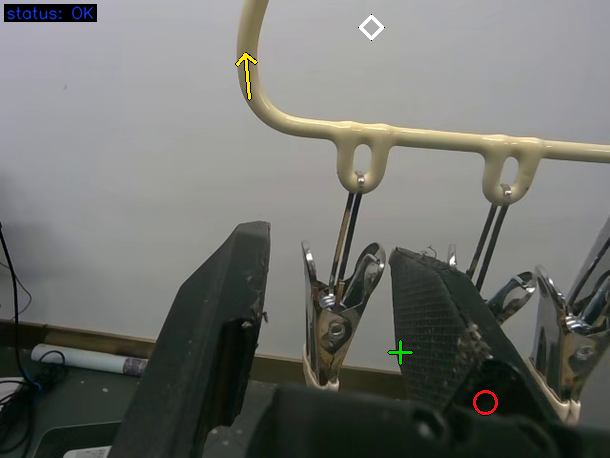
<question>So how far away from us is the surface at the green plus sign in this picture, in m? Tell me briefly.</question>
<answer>0.089 m.</answer>
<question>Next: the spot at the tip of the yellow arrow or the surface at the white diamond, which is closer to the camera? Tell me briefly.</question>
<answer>The spot at the tip of the yellow arrow, it seems.</answer>
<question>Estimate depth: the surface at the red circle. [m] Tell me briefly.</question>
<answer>0.061 m, roughly.</answer>
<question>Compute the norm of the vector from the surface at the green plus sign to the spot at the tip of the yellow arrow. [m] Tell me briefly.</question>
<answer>Roughly 0.109 m.</answer>
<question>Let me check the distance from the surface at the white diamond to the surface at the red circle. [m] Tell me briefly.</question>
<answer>Best guess: 0.551 m.</answer>
